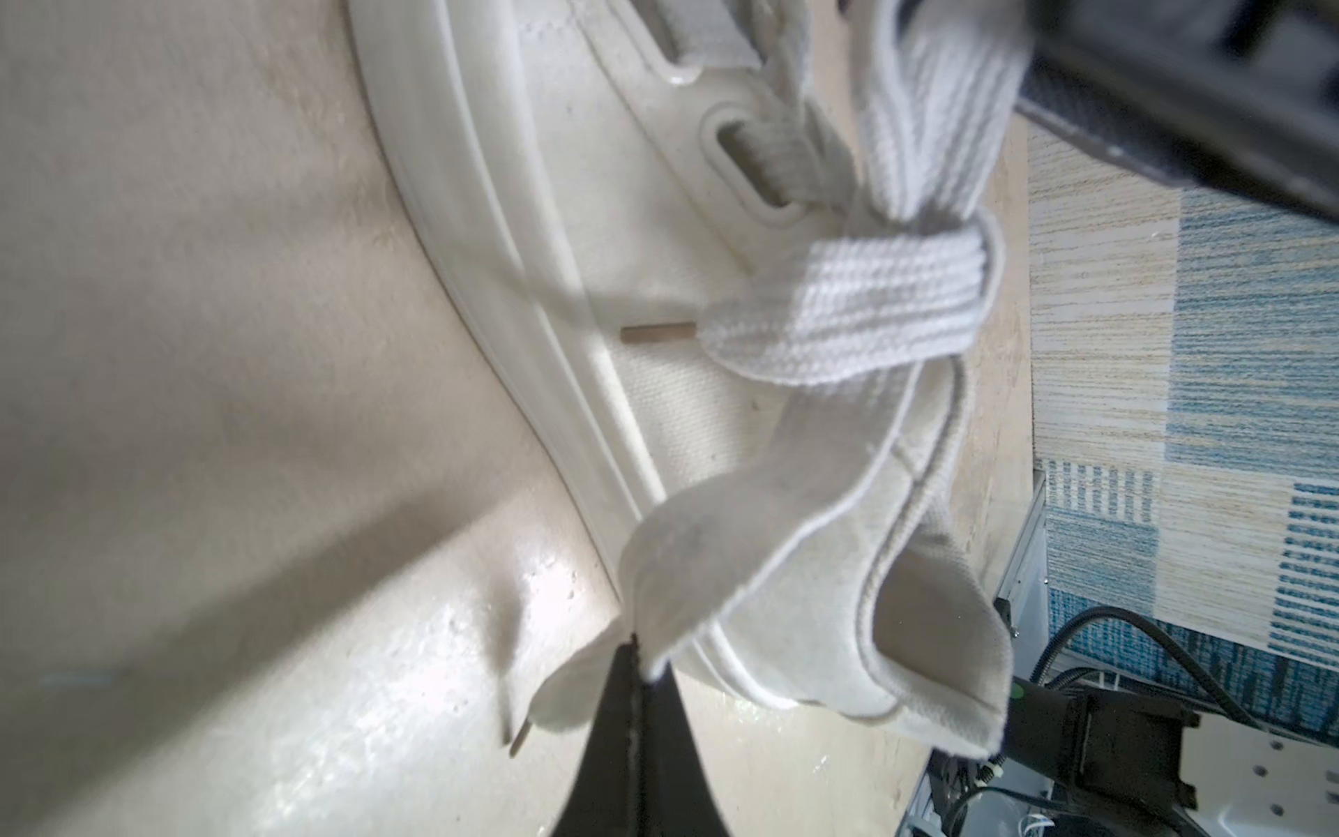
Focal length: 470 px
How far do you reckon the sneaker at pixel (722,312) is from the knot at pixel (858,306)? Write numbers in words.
nineteen millimetres

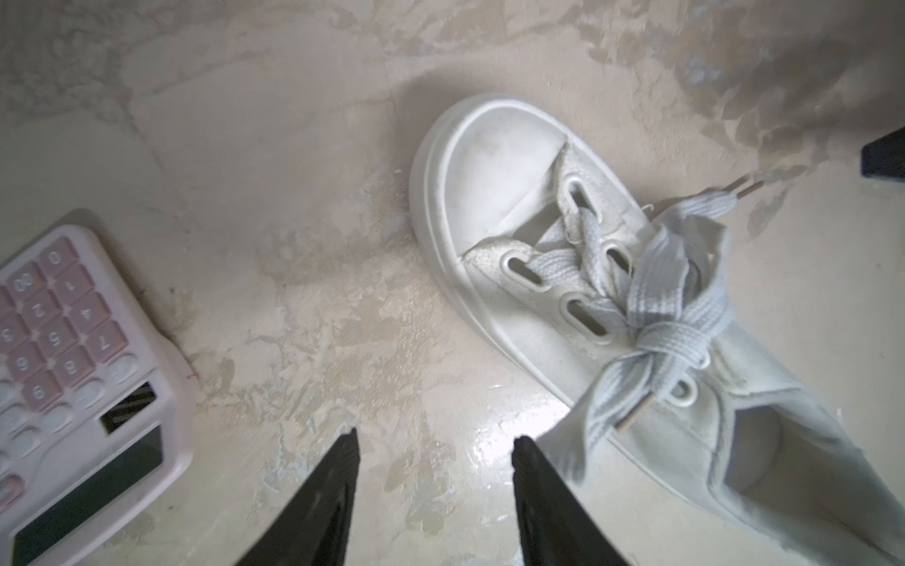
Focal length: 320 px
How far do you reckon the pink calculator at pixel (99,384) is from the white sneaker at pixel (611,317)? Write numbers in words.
two hundred fifty-two millimetres

